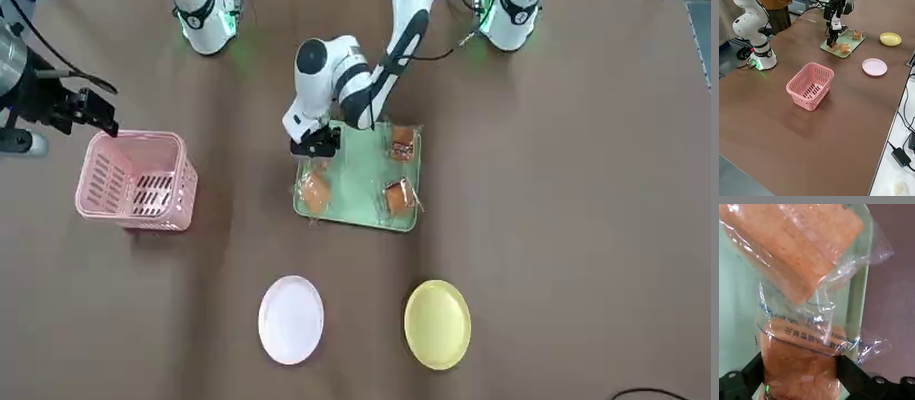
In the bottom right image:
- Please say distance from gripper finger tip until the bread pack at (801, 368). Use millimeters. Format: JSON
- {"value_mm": 39}
